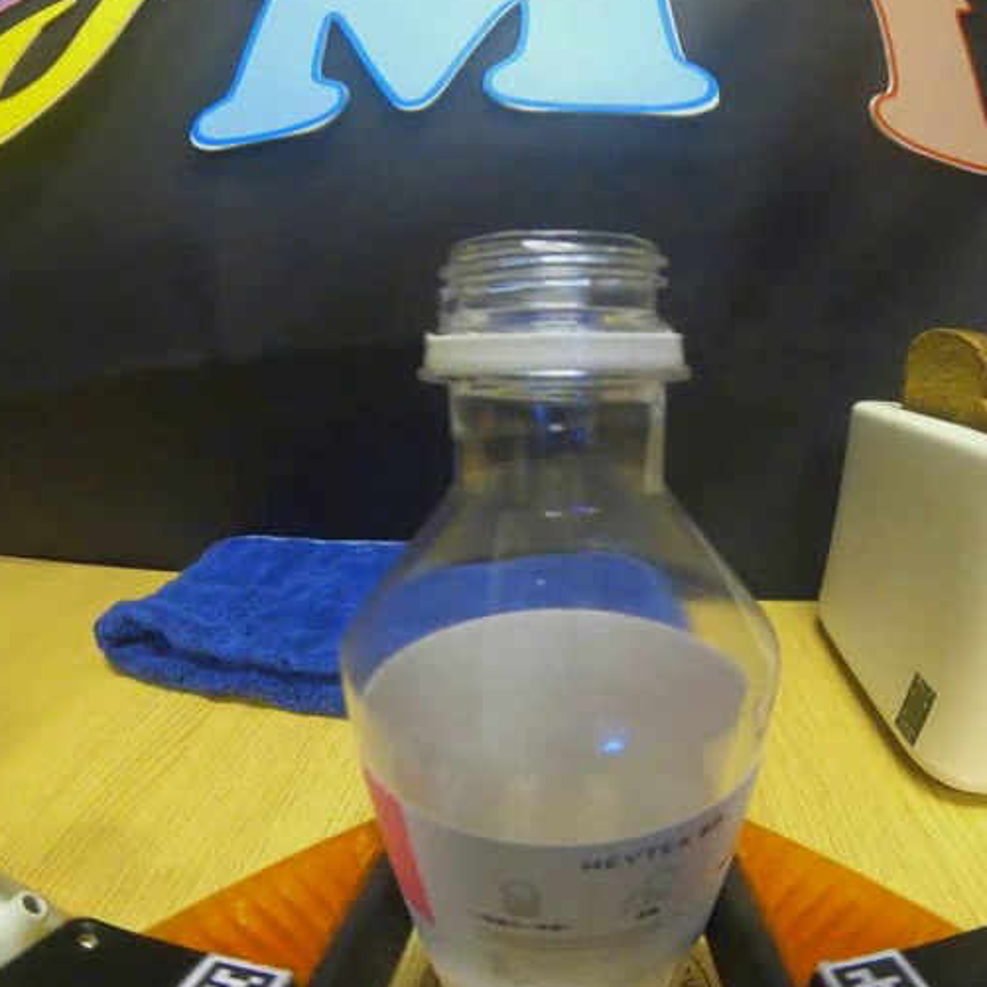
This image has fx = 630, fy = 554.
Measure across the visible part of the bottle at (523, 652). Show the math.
True size ≈ 5.8 cm
Opposite edges: (346, 702), (745, 591)
Apparent size = √((745 − 346)² + (702 − 591)²) = 414 px
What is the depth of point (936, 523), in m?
0.232
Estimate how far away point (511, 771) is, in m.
0.071
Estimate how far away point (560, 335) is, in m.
0.073
